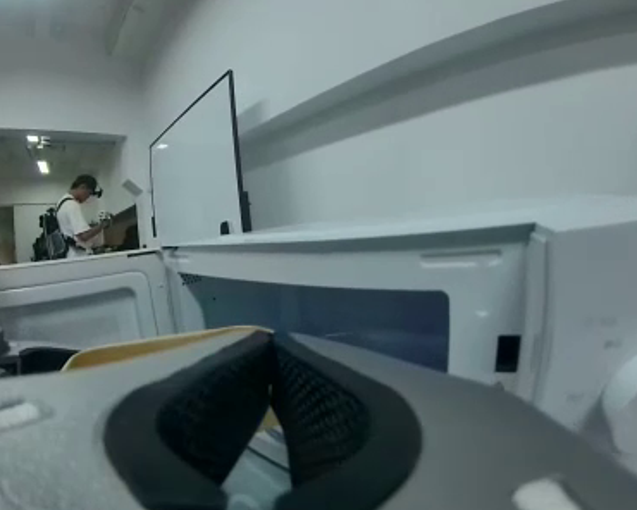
From the lens, pixel (367, 176) is about 3.2ft away.
The camera is separated from pixel (171, 212) by 4.9ft.
The picture puts pixel (136, 264) at a depth of 0.8ft.
The depth of pixel (253, 178) is 4.5ft.
The camera is separated from pixel (83, 245) by 5.2ft.
